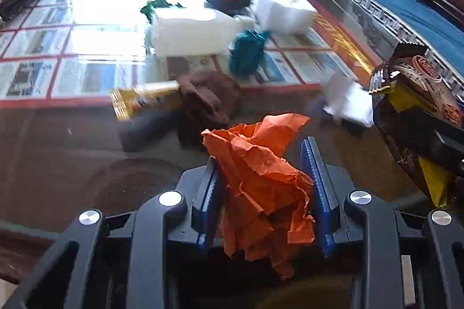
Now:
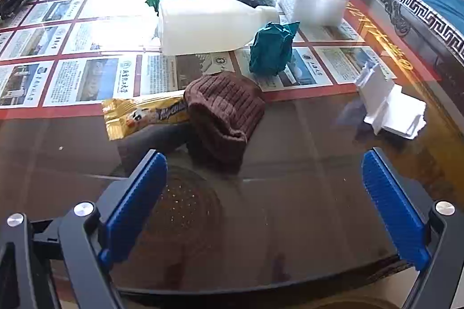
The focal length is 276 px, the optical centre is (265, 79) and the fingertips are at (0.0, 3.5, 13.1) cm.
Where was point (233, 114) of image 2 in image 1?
[218, 103]
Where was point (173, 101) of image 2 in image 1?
[169, 91]
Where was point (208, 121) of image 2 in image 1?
[198, 107]
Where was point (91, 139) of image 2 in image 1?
[97, 124]
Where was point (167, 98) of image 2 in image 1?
[165, 89]
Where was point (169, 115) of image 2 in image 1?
[166, 103]
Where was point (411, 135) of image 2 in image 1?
[369, 124]
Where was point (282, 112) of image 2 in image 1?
[256, 104]
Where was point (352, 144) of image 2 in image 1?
[315, 131]
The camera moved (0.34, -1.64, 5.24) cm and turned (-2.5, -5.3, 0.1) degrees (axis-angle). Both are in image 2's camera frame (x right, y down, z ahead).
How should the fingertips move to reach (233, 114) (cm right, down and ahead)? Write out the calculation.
In image 1: (218, 103)
Lens distortion: small
Corrected for the turn = (218, 103) rotated by (2.5, 5.3, -0.1) degrees = (244, 91)
Disparity in y = 91 − 114 = -23 px
Pixels from centre = 91 − 79 = 12 px
Depth = (focal length × move down − pixels from centre × move ahead) / disparity = (276 × (-1.64) − 12 × 5.24) / (-23) = (-452.64 − 62.88) / (-23) = -515.52 / (-23) = 22.4 cm
Right of the camera = (x − centre x) × depth / focal length = (233 − 265) × 22.4 / 276 = -2.6 cm
Down from the camera = (y − centre y) × depth / focal length = (114 − 79) × 22.4 / 276 = 2.8 cm
From the fingertips = (right, down, depth) − fingertips = (-2.6, 2.8, 22.4) − (0.0, 3.5, 13.1) = (-2.6, -0.7, 9.3) cm
Would the fingertips close on that exact spot? no
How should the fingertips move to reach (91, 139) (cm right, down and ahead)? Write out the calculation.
In image 1: (97, 124)
Lens distortion: noticeable, but triangulation still works here
Corrected for the turn = (97, 124) rotated by (2.5, 5.3, -0.1) degrees = (131, 110)
Disparity in x = 131 − 91 = 40 px
Pixels from centre = 131 − 265 = -134 px
Depth = (focal length × move right − pixels from centre × move ahead) / disparity = (276 × 0.34 − (-134) × 5.24) / 40 = (93.84 − (-702.16)) / 40 = 796 / 40 = 19.9 cm
Right of the camera ≈ -14.9 cm
Down from the camera ≈ 5.2 cm
From the fingertips = (right, down, depth) − fingertips = (-14.9, 5.2, 19.9) − (0.0, 3.5, 13.1) = (-14.9, 1.7, 6.8) cm
Would the fingertips close on that exact spot? no
